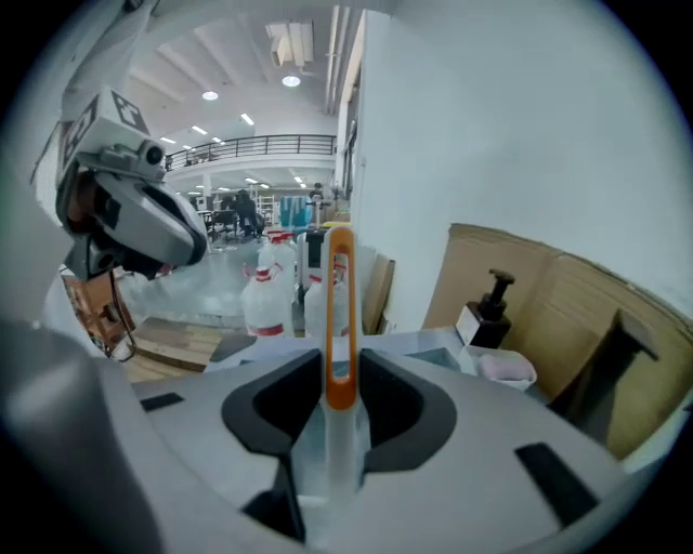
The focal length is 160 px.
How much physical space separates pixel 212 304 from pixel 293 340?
1590 millimetres

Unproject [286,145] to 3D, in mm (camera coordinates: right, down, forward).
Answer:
(-2016, -4385, 4576)

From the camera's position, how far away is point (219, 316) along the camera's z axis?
3.784 feet

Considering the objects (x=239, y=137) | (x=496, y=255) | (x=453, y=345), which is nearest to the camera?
(x=453, y=345)

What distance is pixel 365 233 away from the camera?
4.743 feet

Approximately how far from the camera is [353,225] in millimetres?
1916

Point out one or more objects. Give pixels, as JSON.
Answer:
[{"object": "squeegee", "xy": [338, 307]}]

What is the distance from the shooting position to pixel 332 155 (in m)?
4.969

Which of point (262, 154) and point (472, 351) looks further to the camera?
point (262, 154)

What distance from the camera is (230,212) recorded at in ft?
10.547

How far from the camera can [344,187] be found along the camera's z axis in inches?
164.31

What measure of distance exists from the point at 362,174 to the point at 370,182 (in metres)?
0.398

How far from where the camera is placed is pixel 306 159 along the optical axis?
487.5cm

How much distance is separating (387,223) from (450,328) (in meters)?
0.784

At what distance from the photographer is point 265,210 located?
15.782 feet

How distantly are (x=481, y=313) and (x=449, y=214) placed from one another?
344mm

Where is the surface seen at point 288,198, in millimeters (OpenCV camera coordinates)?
(-762, -1005, 2019)

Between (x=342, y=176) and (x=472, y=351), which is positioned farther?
(x=342, y=176)
